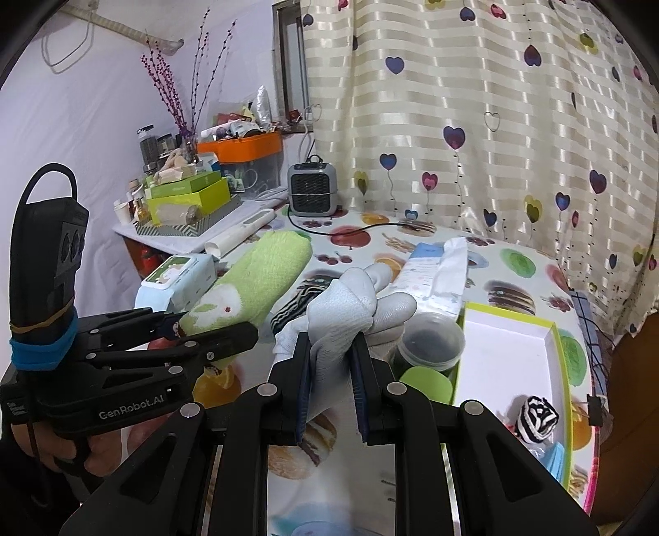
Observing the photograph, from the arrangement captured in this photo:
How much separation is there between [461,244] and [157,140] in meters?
1.248

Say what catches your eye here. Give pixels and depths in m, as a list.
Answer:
- tissue pack (437, 272): 0.284 m
- pale grey glove (350, 305): 0.120 m
- cluttered side shelf (190, 206): 0.575 m
- green-rimmed white box (511, 355): 0.253 m
- lidded cup (428, 342): 0.225 m
- green cup (424, 384): 0.187 m

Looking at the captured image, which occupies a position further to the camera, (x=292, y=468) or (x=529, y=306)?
(x=529, y=306)

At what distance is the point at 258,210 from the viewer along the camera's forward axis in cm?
70.7

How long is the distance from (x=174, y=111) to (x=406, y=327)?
1096 millimetres

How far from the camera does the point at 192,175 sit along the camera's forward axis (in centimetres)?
66.0

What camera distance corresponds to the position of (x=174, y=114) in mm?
714

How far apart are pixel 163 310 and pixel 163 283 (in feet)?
0.138

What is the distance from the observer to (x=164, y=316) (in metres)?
0.156

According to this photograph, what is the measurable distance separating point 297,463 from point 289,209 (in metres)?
0.610

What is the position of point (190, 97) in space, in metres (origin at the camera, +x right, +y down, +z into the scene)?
(-0.558, -0.724, 0.720)

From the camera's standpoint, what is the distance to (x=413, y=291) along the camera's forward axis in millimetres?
273

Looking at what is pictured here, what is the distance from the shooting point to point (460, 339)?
222 mm

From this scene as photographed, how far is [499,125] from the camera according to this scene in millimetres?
424

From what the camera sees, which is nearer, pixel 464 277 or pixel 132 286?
pixel 464 277

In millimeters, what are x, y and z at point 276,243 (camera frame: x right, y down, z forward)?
(-35, -22, 168)

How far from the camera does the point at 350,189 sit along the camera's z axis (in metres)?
0.718

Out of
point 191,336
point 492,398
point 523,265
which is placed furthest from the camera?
point 523,265
